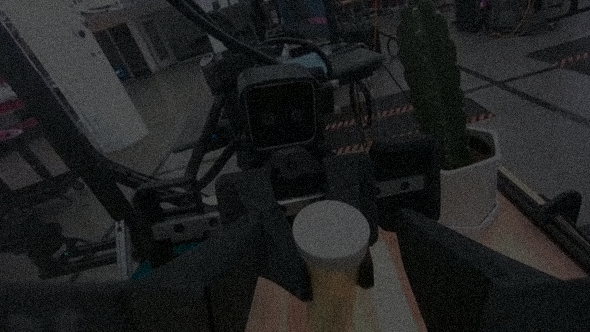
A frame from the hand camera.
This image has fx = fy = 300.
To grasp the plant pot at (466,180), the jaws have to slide right.
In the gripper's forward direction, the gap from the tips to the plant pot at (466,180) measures 29.1 centimeters.
